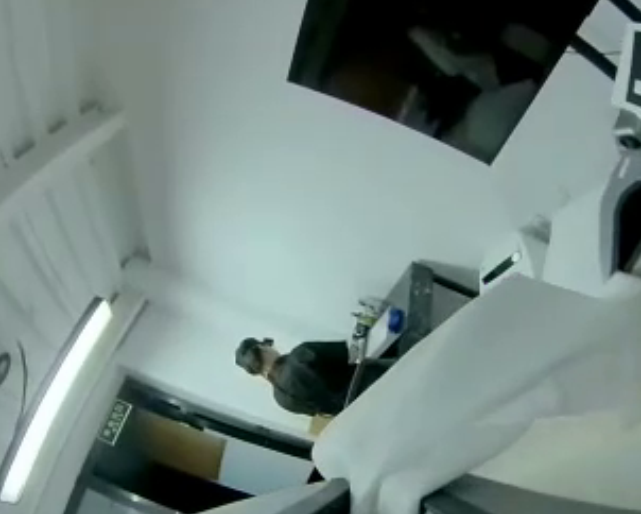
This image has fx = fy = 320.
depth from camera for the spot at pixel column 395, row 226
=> Close to 1.77m.
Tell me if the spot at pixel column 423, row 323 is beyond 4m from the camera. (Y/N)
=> N
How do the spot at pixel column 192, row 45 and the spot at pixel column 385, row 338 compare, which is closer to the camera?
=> The spot at pixel column 192, row 45 is closer to the camera.
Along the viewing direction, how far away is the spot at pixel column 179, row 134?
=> 1.72m from the camera.
